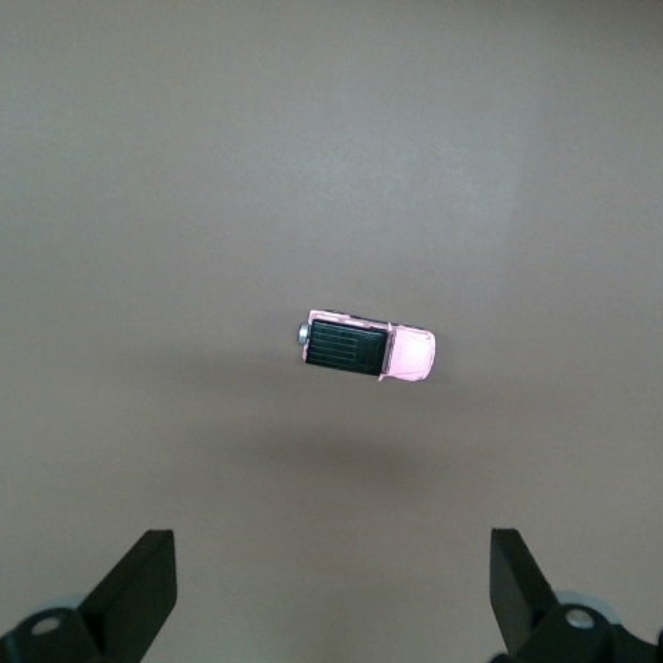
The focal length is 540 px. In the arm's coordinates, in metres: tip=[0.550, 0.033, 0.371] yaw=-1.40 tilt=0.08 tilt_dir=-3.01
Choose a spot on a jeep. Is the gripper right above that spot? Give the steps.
Jeep: at (370, 350)
Where the gripper would land: (357, 344)
Offset right in the image: about 0.012 m
Offset up in the image: about -0.005 m
Image right, in the arm's axes = (cos(yaw), sin(yaw)) = (cos(-1.40), sin(-1.40)) = (0.170, -0.985)
Image up, in the arm's axes = (-sin(yaw), cos(yaw)) = (0.985, 0.170)
Move = offset right * image right + offset up * image up = 0.012 * (0.170, -0.985) + (-0.005) * (0.985, 0.170) = (-0.003, -0.013) m
Target = tip + move = (0.550, 0.033) + (-0.003, -0.013) = (0.547, 0.020) m
Length of the move = sqrt((-0.003)^2 + (-0.013)^2) = 0.013 m
Lined up (within 0.02 m)? 0.013 < 0.02, so yes
